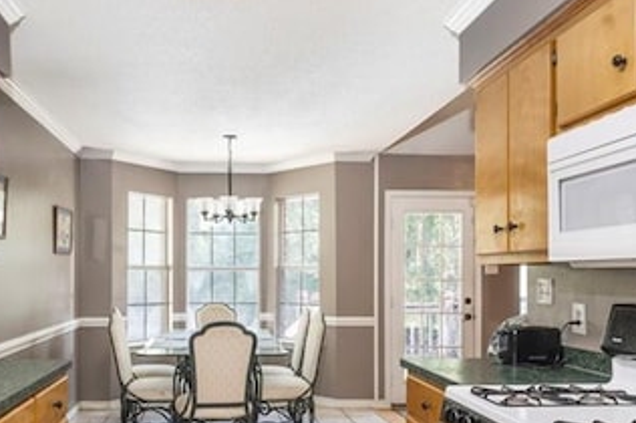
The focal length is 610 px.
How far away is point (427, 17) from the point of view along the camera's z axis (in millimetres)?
2941

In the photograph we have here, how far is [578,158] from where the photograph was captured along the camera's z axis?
2029 mm

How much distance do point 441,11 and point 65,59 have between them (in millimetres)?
1912

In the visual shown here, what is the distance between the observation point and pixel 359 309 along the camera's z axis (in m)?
5.80

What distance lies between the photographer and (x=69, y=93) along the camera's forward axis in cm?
381

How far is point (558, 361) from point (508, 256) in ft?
1.51

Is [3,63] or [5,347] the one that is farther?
[5,347]

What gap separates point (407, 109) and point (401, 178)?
153 centimetres

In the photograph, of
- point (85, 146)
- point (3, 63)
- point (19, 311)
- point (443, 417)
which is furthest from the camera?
point (85, 146)

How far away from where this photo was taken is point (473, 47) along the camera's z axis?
9.40 ft

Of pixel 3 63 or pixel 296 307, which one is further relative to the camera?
pixel 296 307

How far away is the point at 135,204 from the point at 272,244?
148 cm

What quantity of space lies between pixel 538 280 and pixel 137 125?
3.15 metres

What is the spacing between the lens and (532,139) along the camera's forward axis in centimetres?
240

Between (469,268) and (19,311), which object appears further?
(469,268)

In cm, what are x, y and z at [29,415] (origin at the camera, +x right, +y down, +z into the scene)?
(-97, 68, 186)

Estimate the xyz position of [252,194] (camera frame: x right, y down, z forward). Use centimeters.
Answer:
(-71, -16, 640)

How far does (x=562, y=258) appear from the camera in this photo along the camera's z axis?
2.09m

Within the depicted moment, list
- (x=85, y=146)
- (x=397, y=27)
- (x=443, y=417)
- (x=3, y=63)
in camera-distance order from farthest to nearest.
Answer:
(x=85, y=146) → (x=397, y=27) → (x=3, y=63) → (x=443, y=417)

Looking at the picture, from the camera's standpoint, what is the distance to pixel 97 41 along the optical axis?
9.88ft

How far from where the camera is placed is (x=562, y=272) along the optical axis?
2.69 m

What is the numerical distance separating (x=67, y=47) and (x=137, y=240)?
299 cm

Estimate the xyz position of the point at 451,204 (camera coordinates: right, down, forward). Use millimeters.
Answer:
(1213, -35, 6002)
